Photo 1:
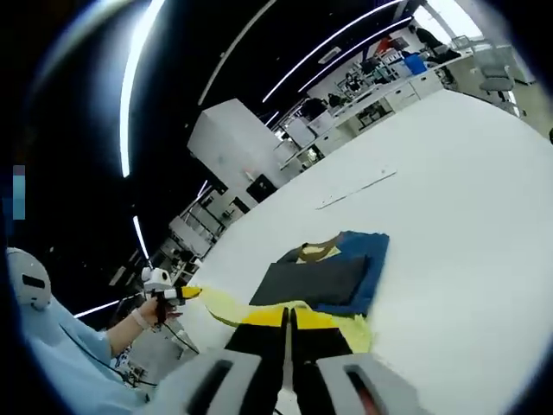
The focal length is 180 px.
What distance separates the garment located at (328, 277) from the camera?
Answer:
about 0.31 meters
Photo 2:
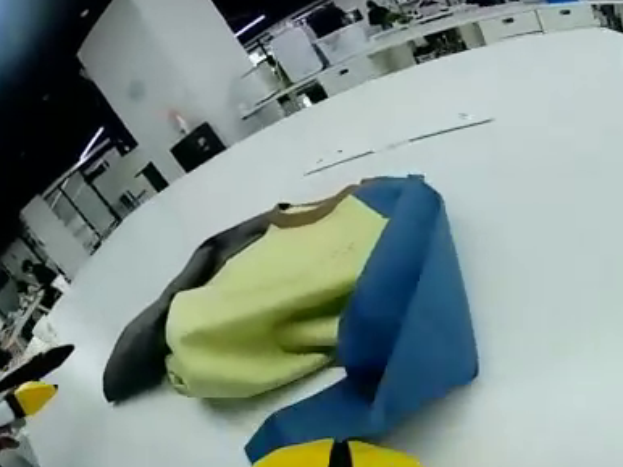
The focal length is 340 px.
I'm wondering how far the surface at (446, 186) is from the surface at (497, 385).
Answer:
about 0.21 meters
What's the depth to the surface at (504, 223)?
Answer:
about 0.22 meters
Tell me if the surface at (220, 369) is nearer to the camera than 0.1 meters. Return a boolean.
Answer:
false
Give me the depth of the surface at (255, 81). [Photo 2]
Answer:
about 2.45 meters
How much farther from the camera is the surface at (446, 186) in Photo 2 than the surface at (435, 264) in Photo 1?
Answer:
0.12 meters
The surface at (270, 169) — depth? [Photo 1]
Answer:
about 2.89 meters
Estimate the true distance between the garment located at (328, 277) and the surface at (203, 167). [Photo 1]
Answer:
about 3.61 meters
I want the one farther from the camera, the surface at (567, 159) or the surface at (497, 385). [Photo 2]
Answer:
the surface at (567, 159)
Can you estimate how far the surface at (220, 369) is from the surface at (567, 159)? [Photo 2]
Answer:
about 0.33 meters
